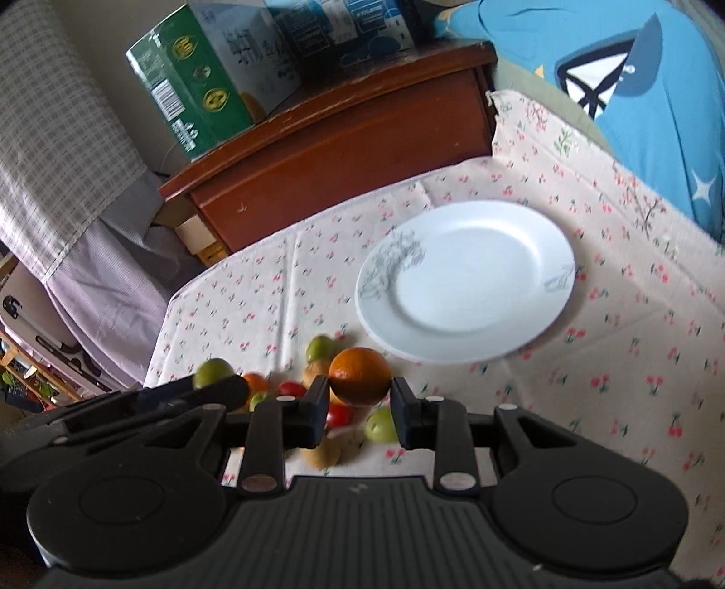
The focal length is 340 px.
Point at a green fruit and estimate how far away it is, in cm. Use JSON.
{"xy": [381, 426], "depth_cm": 21.3}
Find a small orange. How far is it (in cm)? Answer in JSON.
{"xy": [358, 375], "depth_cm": 13.7}
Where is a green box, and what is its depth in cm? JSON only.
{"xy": [175, 60], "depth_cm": 28.3}
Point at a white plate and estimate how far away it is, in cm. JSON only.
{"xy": [466, 281], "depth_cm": 29.3}
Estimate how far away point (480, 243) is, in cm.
31.4
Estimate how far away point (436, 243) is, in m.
0.34
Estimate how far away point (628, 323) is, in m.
0.19
